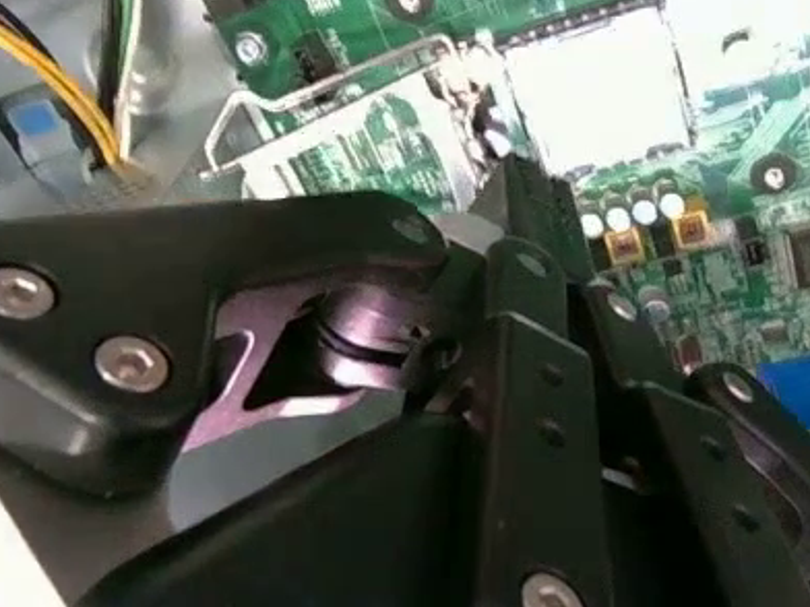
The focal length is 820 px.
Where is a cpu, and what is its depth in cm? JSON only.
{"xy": [589, 83], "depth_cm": 20.2}
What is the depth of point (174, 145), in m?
0.216
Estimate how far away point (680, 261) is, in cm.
23.6
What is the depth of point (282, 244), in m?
0.098
